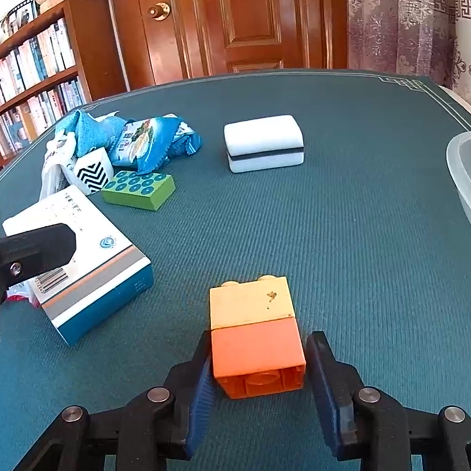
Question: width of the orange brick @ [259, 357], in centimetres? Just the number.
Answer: 3.2

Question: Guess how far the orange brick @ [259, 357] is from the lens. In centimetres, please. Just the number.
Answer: 9.8

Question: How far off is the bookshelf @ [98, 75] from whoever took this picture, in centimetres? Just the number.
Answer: 74.3

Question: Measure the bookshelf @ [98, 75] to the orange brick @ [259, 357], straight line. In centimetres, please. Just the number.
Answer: 109.3

